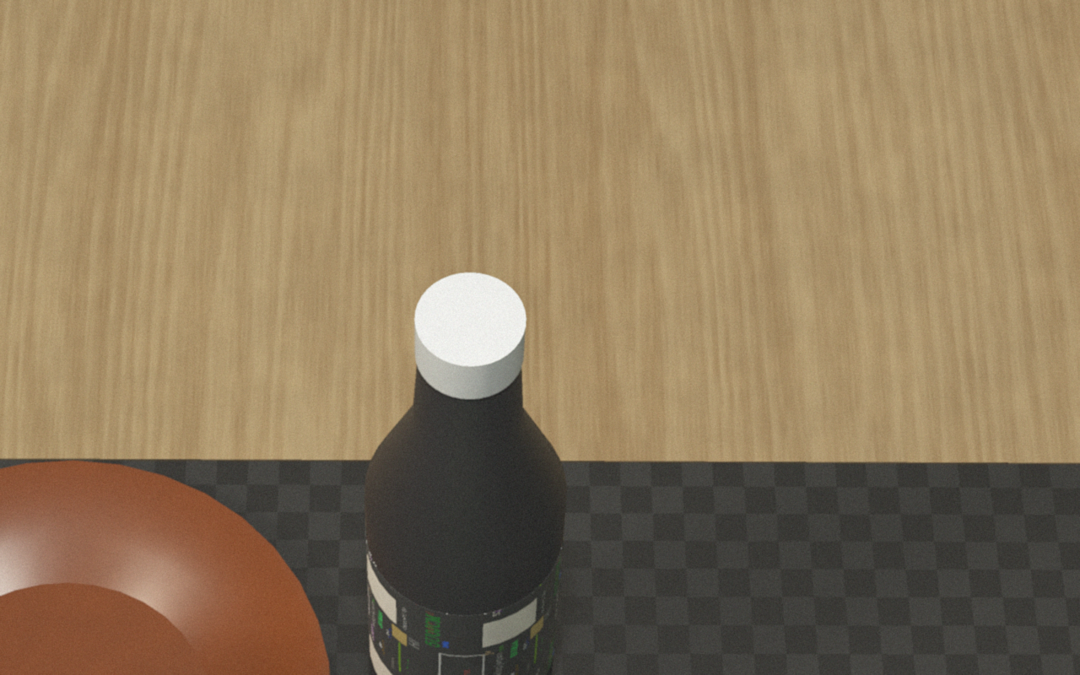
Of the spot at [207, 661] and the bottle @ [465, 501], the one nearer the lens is the bottle @ [465, 501].
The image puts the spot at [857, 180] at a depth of 7.3 feet.
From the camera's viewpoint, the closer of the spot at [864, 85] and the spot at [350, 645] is the spot at [350, 645].
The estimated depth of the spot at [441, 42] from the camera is 7.4 feet.
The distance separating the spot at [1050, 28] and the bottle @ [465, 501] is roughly 5.0 feet.
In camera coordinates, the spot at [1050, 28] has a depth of 7.5 feet.
